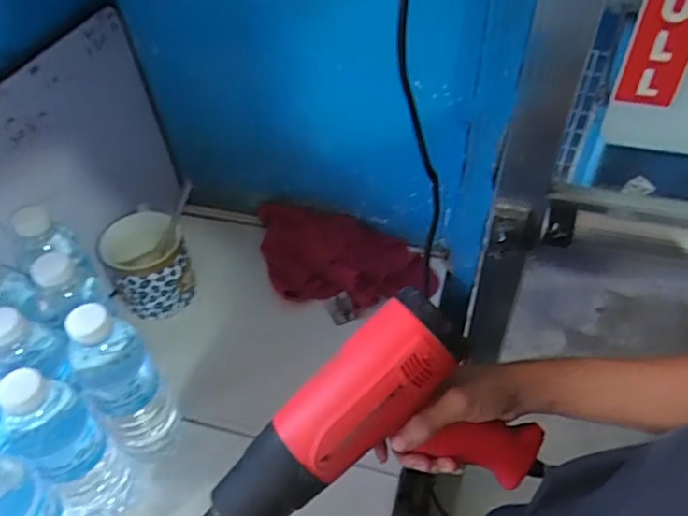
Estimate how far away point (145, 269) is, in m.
0.653
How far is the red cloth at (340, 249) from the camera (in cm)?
73.9
